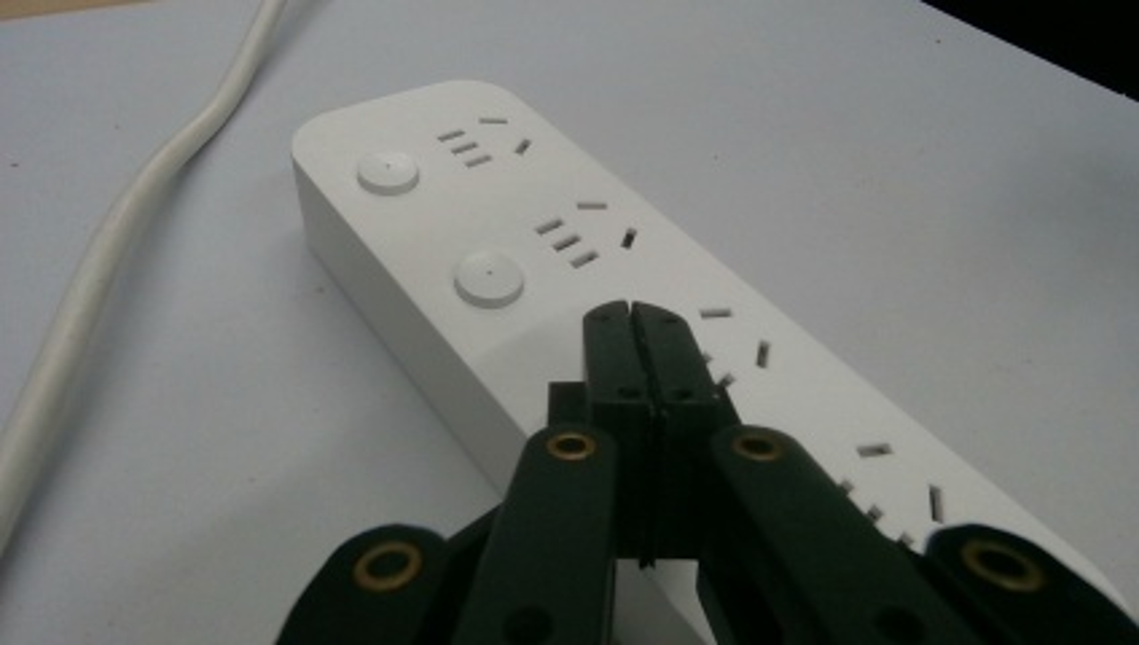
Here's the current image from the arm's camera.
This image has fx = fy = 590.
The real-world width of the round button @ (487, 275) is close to 1.4cm.
